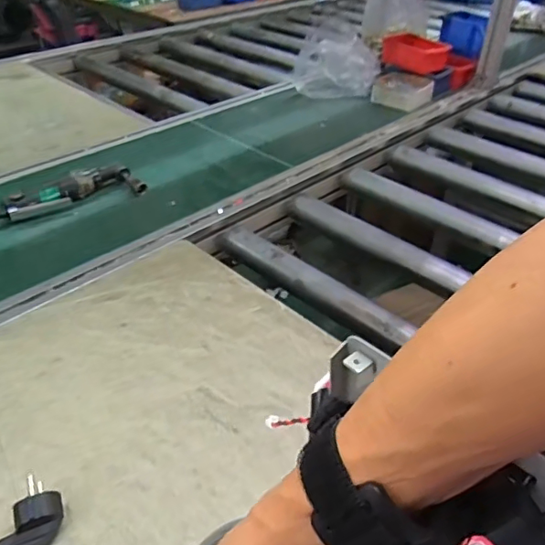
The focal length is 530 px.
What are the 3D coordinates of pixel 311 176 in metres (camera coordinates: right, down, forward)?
(0.073, -0.179, 0.998)

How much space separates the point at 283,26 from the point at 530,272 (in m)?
2.099

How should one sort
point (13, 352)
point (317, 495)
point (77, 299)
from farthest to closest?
point (77, 299) → point (13, 352) → point (317, 495)

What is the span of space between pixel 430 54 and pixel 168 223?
841mm

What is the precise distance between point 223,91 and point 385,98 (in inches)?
17.51

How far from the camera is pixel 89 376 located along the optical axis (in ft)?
1.875

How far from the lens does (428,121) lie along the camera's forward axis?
1234mm

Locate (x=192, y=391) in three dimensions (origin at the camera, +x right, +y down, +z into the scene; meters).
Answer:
(-0.084, 0.125, 0.557)

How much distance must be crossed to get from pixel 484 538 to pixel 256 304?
1.576 feet

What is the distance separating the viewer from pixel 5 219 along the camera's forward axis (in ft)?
2.622

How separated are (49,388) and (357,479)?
45.1cm

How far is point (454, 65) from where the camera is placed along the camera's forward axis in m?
1.334

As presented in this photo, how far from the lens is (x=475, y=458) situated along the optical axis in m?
0.180

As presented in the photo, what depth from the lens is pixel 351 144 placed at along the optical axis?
1081 millimetres

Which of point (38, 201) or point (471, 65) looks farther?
point (471, 65)

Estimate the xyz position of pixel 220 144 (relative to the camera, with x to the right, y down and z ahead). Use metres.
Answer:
(-0.103, -0.255, 1.059)

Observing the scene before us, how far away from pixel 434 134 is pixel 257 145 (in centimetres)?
42.9

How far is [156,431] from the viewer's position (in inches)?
20.40

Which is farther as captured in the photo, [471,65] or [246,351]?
[471,65]

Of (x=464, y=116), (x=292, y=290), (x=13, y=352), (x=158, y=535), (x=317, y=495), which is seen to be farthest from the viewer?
(x=464, y=116)

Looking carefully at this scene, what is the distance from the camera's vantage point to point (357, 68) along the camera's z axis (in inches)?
51.22

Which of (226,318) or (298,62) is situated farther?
(298,62)

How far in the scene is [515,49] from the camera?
6.304ft
